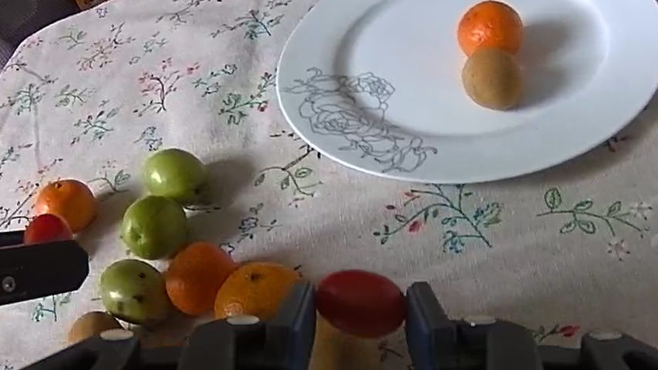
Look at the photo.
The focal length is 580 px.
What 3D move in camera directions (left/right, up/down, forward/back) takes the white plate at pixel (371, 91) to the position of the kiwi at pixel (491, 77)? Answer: 5.2 cm to the right / 0.1 cm up / 4.6 cm back
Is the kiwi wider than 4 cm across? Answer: no
